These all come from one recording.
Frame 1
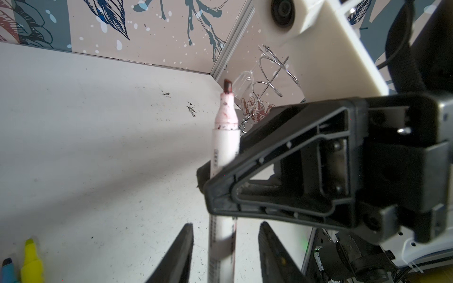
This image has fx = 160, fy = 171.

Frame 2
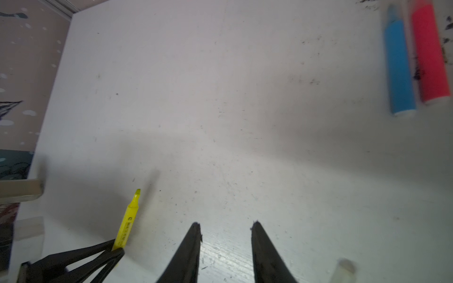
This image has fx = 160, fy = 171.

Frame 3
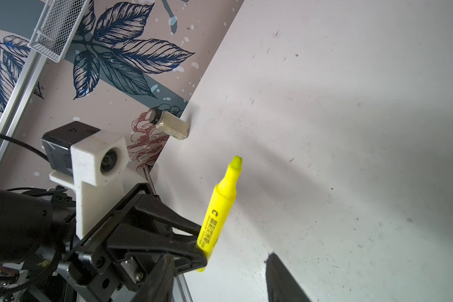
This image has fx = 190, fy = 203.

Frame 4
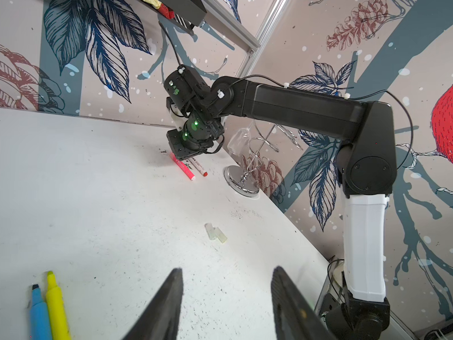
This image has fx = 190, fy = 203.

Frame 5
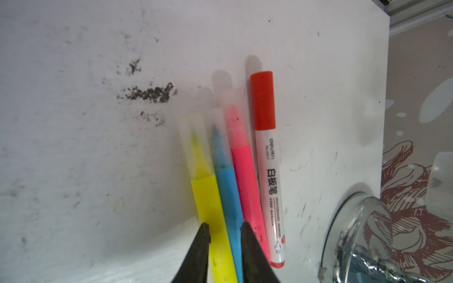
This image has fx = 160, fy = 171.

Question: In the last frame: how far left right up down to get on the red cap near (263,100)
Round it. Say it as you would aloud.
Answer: Three centimetres to the right; six centimetres up

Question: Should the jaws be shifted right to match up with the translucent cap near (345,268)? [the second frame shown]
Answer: Yes

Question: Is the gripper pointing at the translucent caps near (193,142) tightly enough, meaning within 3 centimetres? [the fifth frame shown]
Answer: No

